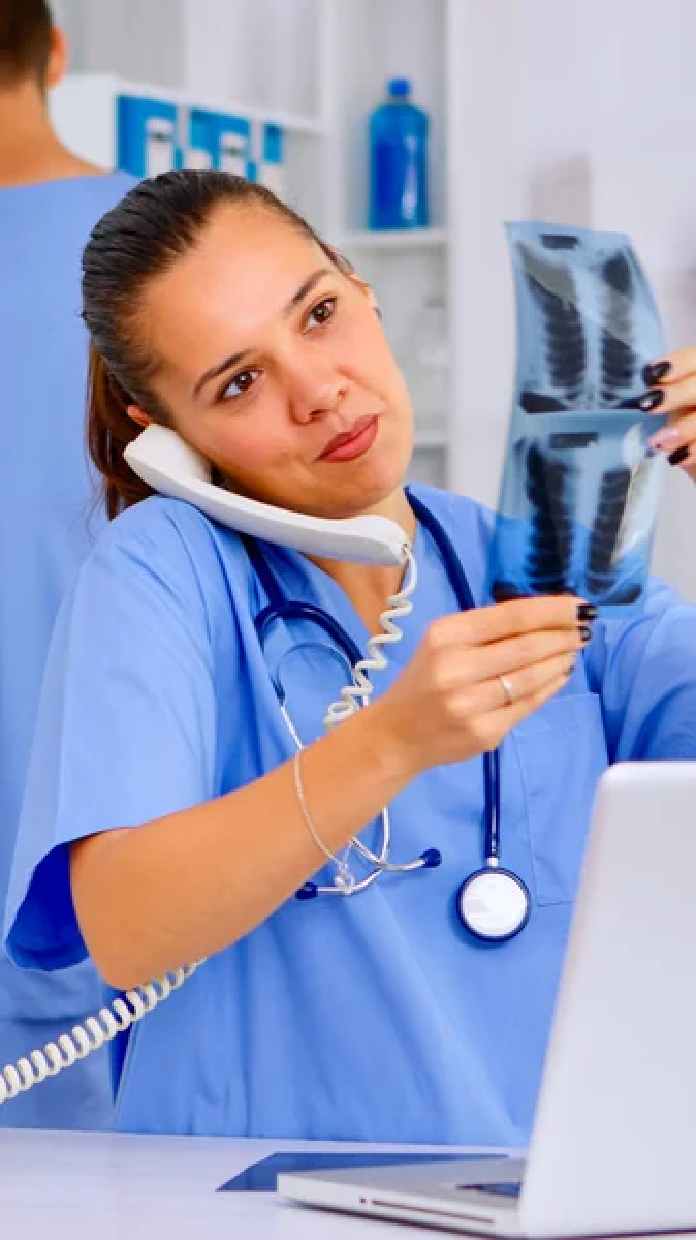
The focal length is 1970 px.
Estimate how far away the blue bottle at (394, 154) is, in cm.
450.4
